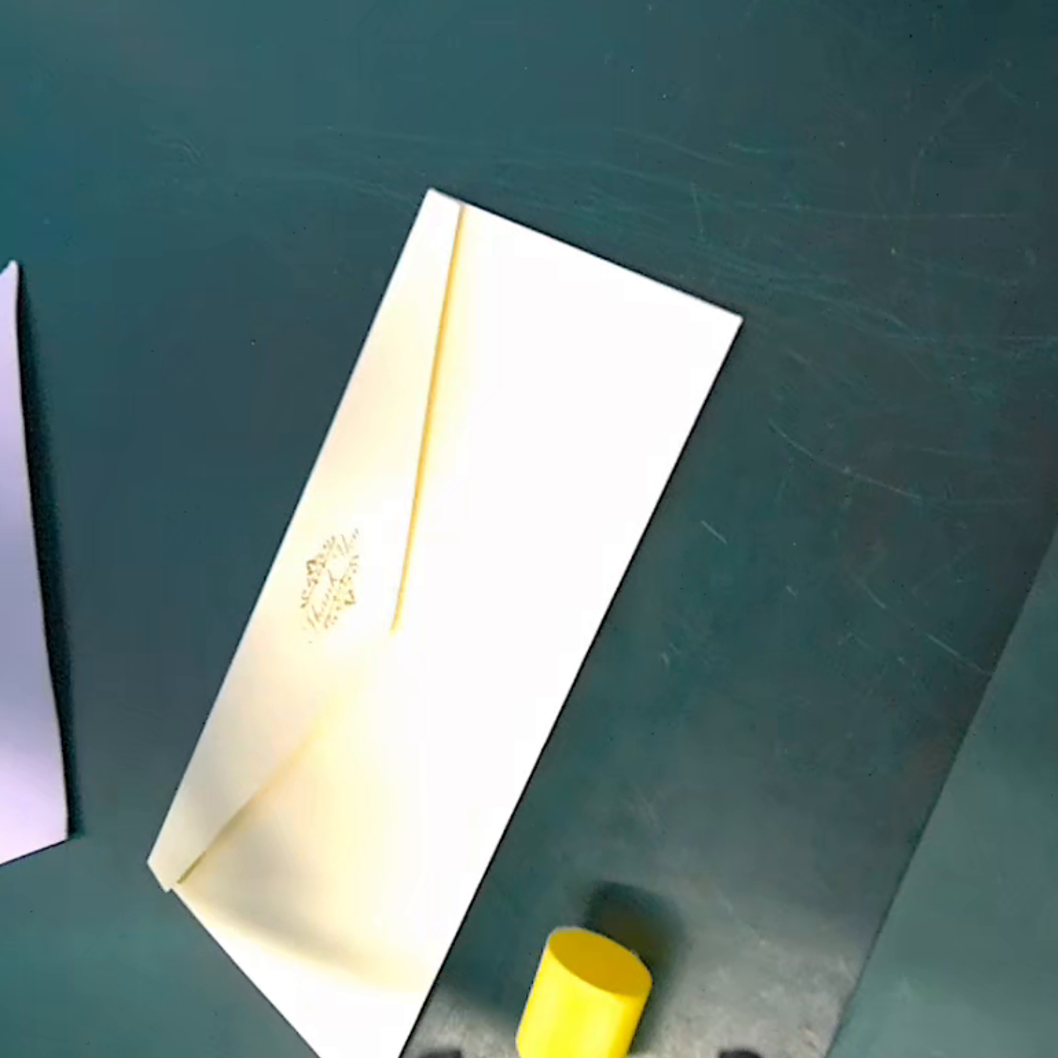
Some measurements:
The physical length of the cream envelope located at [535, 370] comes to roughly 8.8 in.
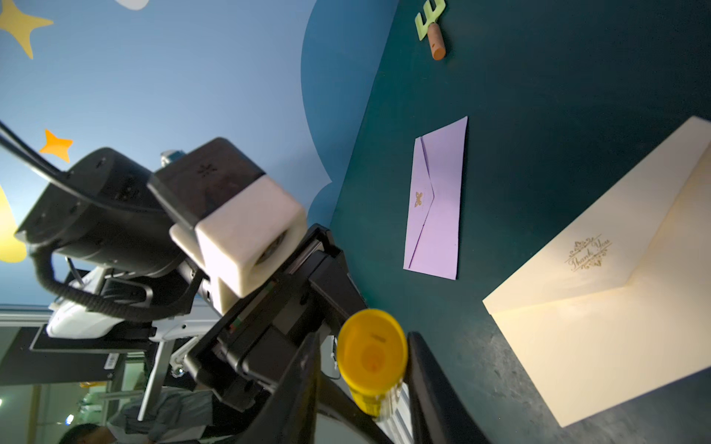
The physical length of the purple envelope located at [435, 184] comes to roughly 8.6 in.
